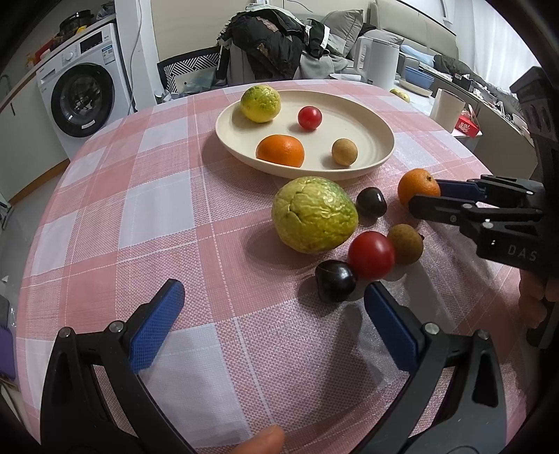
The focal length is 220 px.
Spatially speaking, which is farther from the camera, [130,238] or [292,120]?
[292,120]

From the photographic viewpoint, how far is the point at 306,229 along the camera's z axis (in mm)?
114

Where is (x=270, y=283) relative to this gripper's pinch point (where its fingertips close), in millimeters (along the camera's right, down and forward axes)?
(-2, 7, 1)

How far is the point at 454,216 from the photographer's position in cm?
10.8

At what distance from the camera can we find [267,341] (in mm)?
109

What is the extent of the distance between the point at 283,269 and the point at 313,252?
2.6 cm

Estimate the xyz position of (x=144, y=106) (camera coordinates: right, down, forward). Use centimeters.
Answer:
(-78.5, -67.9, 100.5)

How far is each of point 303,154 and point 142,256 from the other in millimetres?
155

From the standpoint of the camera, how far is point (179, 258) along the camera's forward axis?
0.466 ft

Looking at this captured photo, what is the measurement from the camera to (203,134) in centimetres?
25.0

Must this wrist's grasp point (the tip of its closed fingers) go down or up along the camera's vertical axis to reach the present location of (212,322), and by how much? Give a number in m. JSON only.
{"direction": "down", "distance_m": 0.028}

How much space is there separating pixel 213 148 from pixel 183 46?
65.98 inches

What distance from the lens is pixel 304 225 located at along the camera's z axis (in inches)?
4.49

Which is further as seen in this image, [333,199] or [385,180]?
[385,180]

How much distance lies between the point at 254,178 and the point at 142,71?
1263 millimetres

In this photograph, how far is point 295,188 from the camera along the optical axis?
0.12 meters

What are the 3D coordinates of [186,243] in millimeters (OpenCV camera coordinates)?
(-65, 19, 150)

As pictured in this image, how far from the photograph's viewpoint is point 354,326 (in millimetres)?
112

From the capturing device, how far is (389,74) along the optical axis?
608mm

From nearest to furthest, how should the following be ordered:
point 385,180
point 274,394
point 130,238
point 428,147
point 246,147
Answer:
point 274,394 → point 130,238 → point 385,180 → point 246,147 → point 428,147

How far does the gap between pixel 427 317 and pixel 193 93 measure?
1.58 m

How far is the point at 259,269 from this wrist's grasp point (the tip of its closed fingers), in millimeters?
12

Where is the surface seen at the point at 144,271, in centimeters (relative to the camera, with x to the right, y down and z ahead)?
(-9.5, 3.9, 13.4)

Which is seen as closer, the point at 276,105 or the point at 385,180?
the point at 385,180

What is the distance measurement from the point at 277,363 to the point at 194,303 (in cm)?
6.3

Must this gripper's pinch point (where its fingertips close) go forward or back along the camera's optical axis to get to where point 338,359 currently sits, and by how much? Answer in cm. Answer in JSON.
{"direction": "back", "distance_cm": 3.1}

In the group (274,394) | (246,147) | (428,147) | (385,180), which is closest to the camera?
(274,394)
